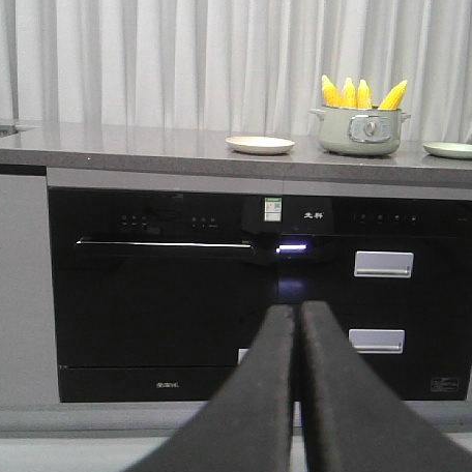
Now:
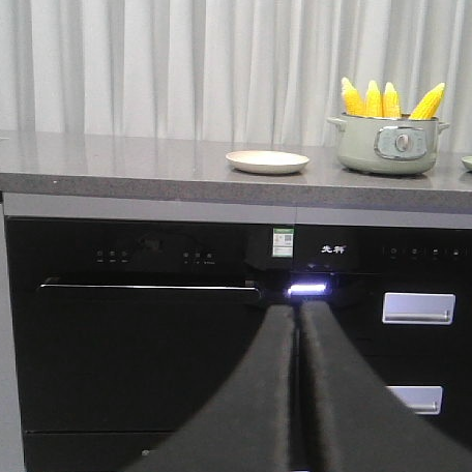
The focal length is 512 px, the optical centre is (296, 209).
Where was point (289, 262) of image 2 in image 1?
[277, 225]
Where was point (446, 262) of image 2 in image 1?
[405, 226]
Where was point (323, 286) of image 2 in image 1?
[305, 245]
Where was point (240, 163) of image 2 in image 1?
[238, 145]
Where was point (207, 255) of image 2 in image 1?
[211, 219]
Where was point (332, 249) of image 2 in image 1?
[313, 215]
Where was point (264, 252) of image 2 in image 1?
[257, 217]
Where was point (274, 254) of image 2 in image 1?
[266, 219]
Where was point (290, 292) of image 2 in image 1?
[278, 251]
